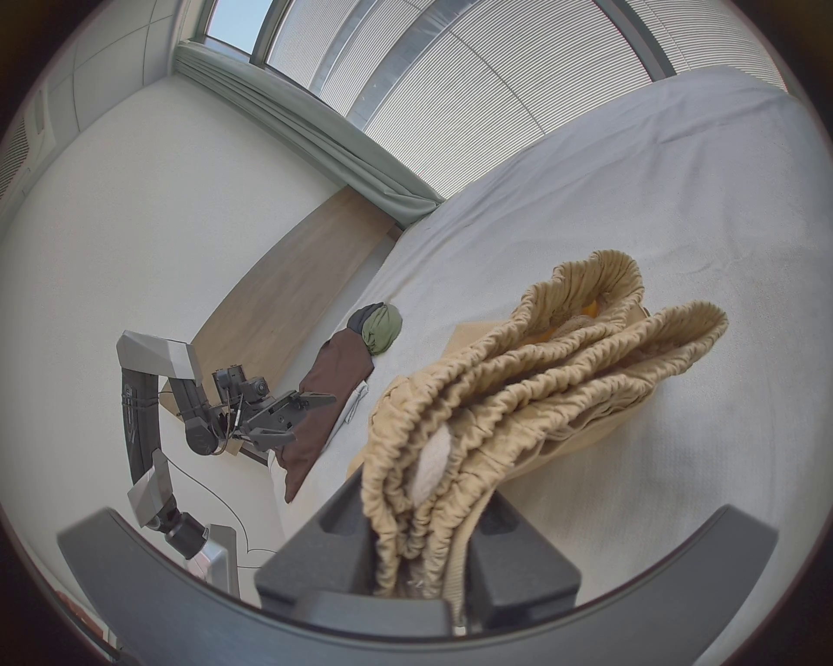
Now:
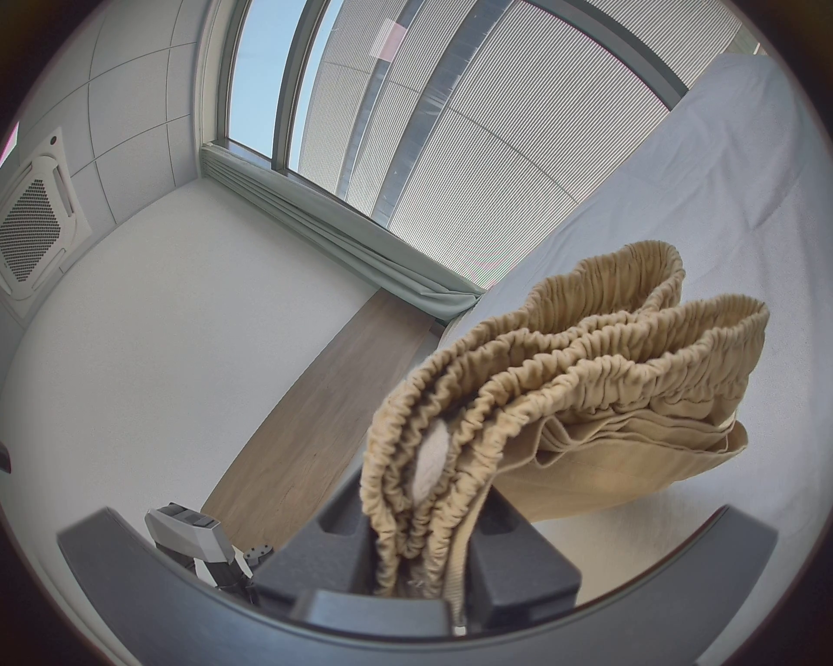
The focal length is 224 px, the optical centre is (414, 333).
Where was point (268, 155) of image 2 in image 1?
[248, 50]
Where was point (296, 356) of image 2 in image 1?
[257, 241]
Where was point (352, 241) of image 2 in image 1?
[324, 136]
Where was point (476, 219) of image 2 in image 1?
[448, 131]
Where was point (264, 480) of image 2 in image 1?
[222, 357]
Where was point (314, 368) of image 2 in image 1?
[274, 253]
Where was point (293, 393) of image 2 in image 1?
[253, 275]
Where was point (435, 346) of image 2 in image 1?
[392, 246]
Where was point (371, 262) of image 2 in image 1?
[340, 159]
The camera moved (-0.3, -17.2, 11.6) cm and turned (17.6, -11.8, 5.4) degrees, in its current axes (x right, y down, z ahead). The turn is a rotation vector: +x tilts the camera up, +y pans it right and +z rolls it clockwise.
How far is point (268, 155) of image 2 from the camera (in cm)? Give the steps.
In image 1: (248, 50)
Lens distortion: too large to triangulate
Depth by eye ≈ 116.4 cm
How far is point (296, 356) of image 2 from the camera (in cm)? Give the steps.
In image 1: (257, 241)
Lens distortion: too large to triangulate
Depth by eye ≈ 99.1 cm
